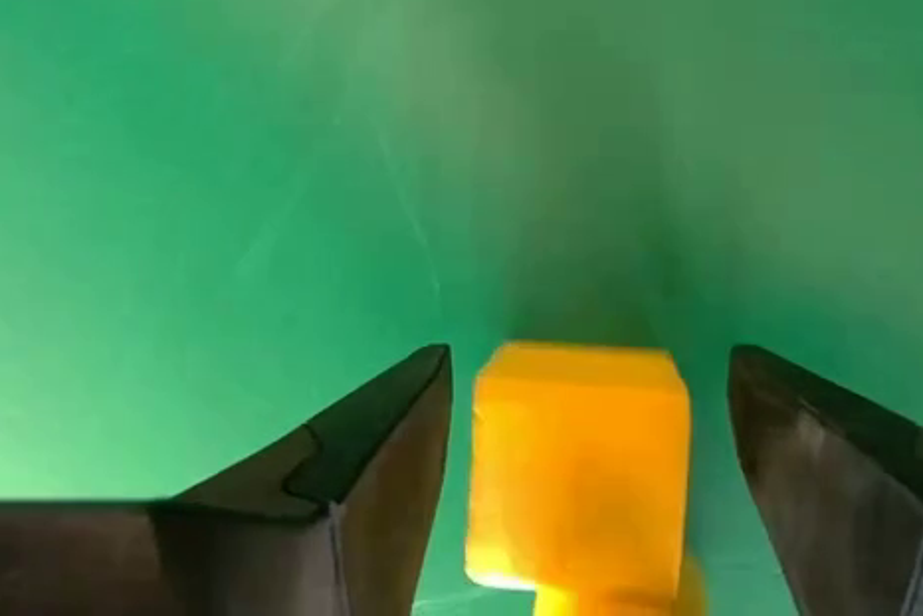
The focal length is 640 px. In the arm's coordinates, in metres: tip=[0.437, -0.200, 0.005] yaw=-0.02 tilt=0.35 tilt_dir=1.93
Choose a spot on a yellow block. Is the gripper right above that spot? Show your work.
Yellow block: pixel (577, 464)
Where the gripper would land: (598, 377)
Offset right in the picture ≈ -0.001 m
Offset up in the picture ≈ -0.006 m
Picture right, in the arm's axes = (cos(yaw), sin(yaw)) = (cos(-0.02), sin(-0.02)) = (1.000, -0.020)
Picture up, in the arm's axes = (-sin(yaw), cos(yaw)) = (0.020, 1.000)
Move = offset right × picture right + offset up × picture up = -0.001 × (1.000, -0.020) + (-0.006) × (0.020, 1.000) = (-0.001, -0.006) m
Goal = tip + move = (0.437, -0.200) + (-0.001, -0.006) = (0.436, -0.206) m
Length of the move = √((-0.001)² + (-0.006)²) = 0.006 m
Lined up (within 0.02 m)? 0.006 < 0.02, so yes
